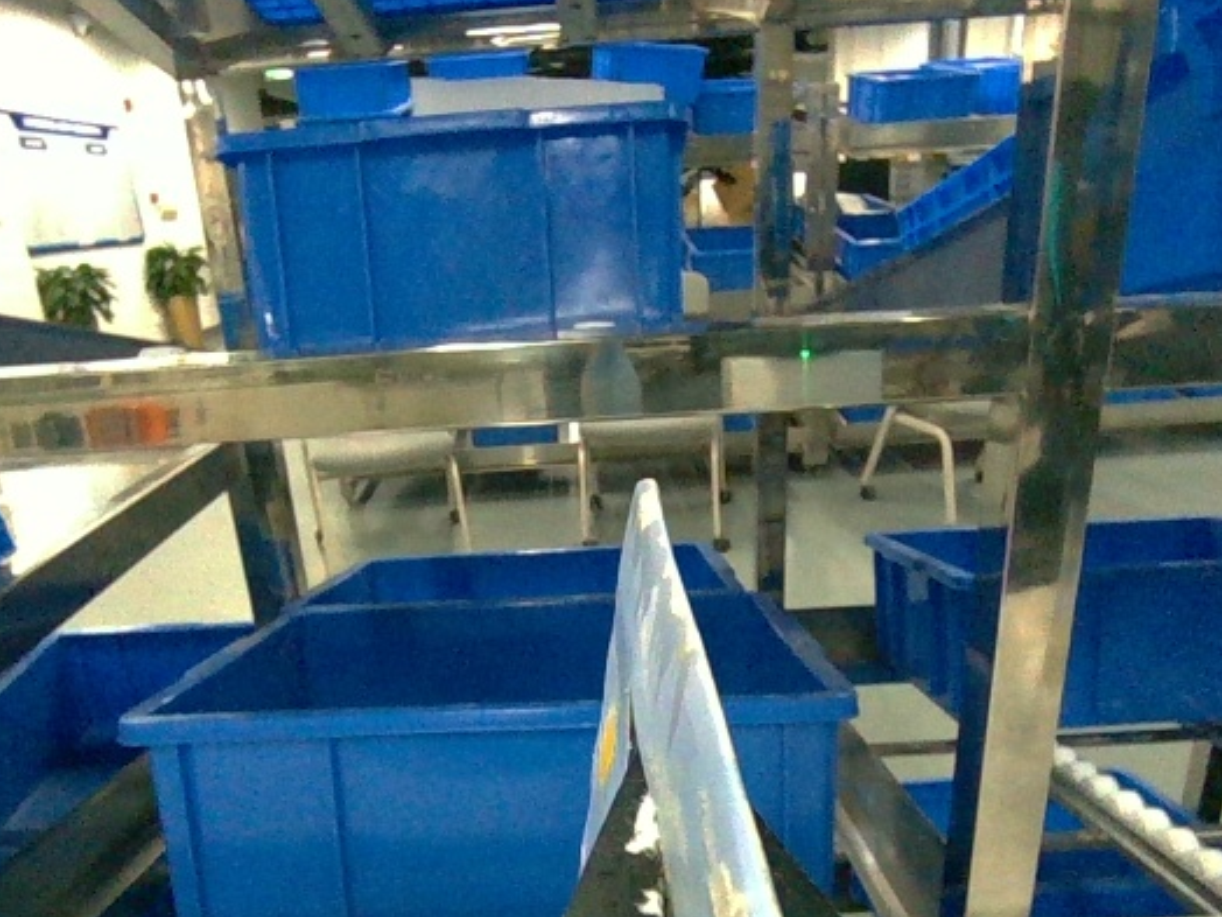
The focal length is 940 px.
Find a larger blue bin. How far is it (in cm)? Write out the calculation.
Pixel: (416, 232)
Edges: (249, 242), (679, 214)
Apparent size = √((679 − 249)² + (242 − 214)²) = 431 px
Real size ≈ 32.5 cm
Depth = focal length × real size ÷ apparent size = 940 × 32.5 ÷ 431 = 70.9 cm
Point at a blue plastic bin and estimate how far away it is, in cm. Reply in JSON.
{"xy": [369, 768], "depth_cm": 59.8}
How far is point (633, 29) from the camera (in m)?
0.998
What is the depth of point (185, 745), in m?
0.600
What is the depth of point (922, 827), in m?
0.669
